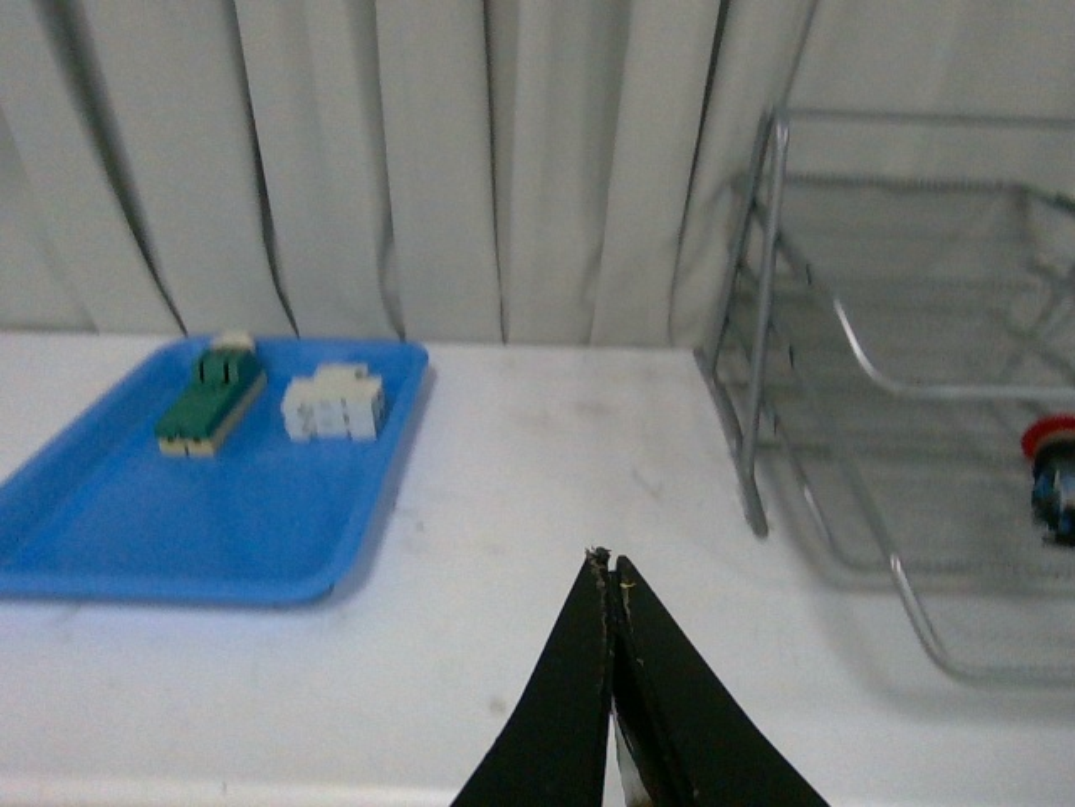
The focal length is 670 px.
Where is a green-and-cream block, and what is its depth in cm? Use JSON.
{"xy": [210, 400], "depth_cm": 58.0}
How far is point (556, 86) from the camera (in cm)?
56.6
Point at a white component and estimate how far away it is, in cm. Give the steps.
Pixel: (335, 406)
Edge pixels: (282, 403), (383, 401)
Size in pixels = sqrt((383 - 282)^2 + (403 - 401)^2) = 101 px
Real size ≈ 8.4 cm
Distance from the camera = focal length * real size / size in pixels = 670 * 8.4 / 101 = 55.7 cm
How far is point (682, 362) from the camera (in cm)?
71.3
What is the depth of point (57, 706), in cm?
36.1
